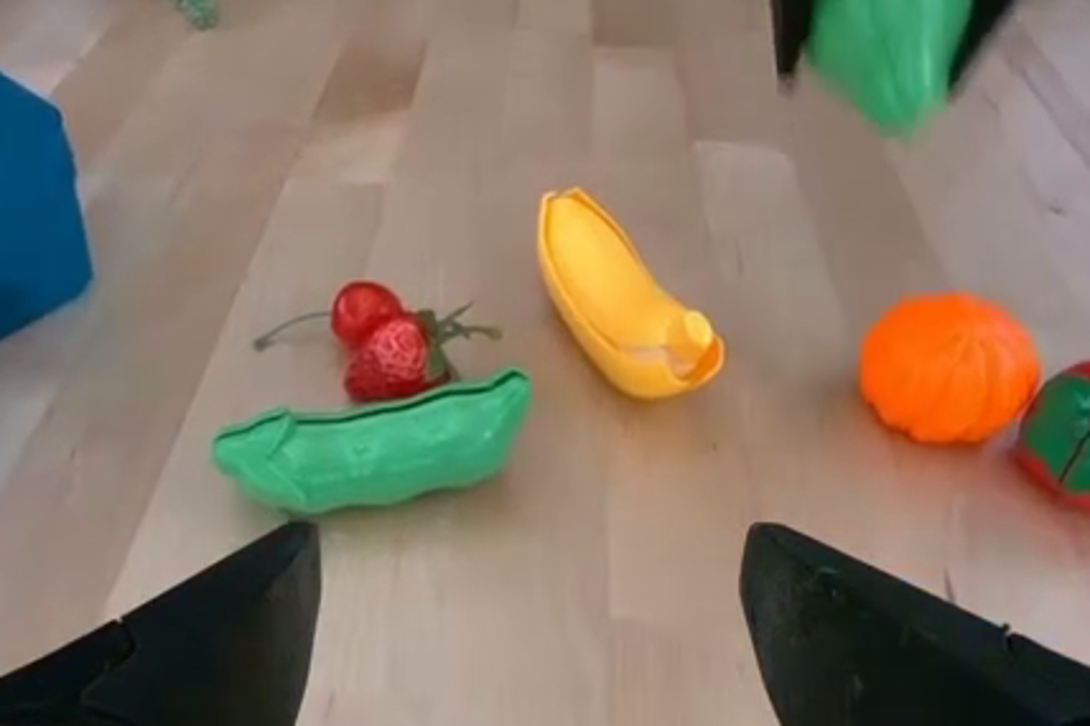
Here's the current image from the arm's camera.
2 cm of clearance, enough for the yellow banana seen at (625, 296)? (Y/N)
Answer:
N.
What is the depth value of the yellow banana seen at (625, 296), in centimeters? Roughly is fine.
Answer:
Roughly 27 cm.
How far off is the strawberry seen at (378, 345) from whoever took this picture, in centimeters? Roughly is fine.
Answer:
I'd say 26 cm.
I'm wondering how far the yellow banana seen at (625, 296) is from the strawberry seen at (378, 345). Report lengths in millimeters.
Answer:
It's about 81 mm.
